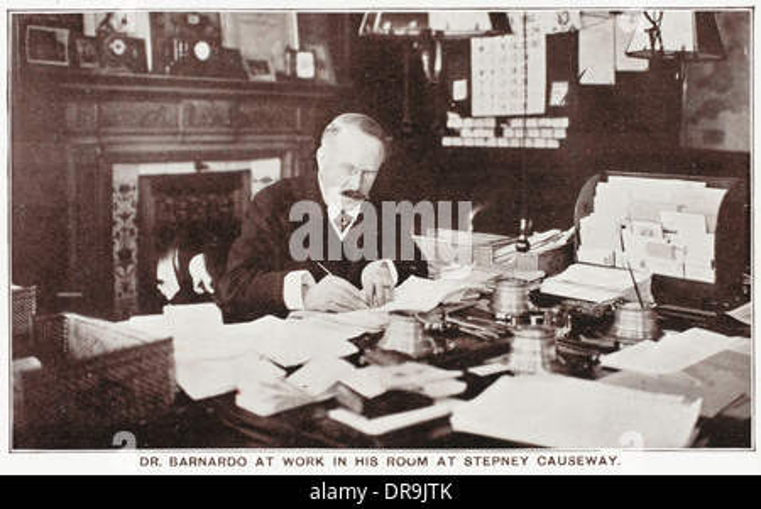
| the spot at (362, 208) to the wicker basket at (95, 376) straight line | 1.16m |
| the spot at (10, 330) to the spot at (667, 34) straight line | 1.76m |
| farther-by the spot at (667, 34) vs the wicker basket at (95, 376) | 0.67m |
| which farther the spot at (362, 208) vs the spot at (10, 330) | the spot at (362, 208) |
